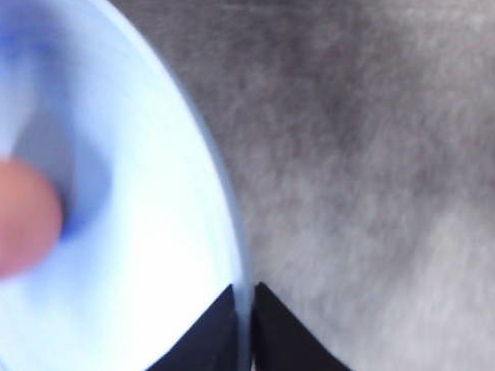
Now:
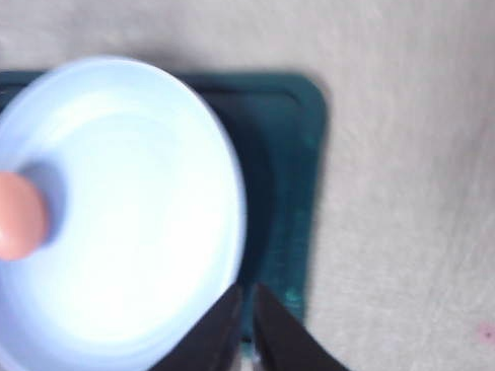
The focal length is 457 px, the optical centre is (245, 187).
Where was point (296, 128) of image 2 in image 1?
out of view
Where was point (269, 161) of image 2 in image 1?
out of view
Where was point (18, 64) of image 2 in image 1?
out of view
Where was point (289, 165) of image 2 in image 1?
out of view
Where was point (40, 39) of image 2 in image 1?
out of view
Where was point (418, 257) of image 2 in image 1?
out of view
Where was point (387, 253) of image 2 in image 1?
out of view
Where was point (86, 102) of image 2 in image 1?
out of view
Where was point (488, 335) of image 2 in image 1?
out of view
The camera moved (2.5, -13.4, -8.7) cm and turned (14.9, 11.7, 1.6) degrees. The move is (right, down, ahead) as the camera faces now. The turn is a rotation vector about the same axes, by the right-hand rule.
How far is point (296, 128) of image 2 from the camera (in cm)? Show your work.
Match in image 1: out of view, so can't triangulate
Estimated depth ≈ 25.3 cm
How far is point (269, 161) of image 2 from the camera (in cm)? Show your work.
Match in image 1: out of view, so can't triangulate
Estimated depth ≈ 25.7 cm
